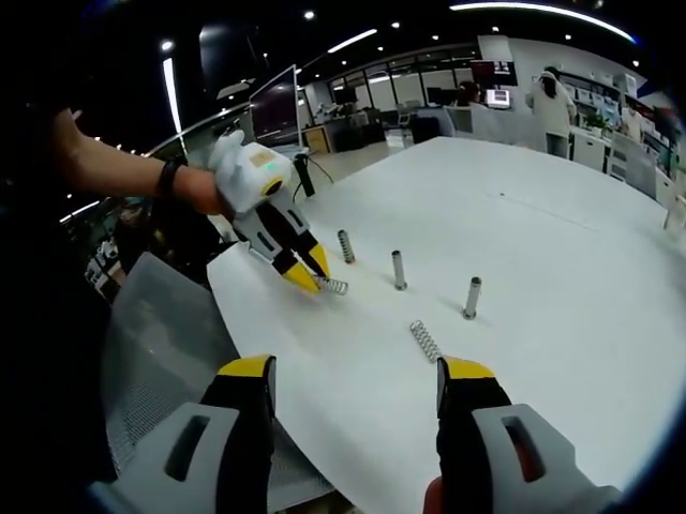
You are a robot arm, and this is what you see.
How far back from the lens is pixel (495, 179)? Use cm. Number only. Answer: 49.7
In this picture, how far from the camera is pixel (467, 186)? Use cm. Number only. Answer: 49.2
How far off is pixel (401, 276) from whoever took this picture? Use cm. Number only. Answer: 28.6
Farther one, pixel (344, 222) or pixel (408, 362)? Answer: pixel (344, 222)
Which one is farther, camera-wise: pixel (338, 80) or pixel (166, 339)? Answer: pixel (338, 80)
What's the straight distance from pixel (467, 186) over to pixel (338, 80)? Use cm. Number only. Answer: 616.1
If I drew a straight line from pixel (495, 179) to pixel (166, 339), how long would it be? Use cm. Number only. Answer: 78.7
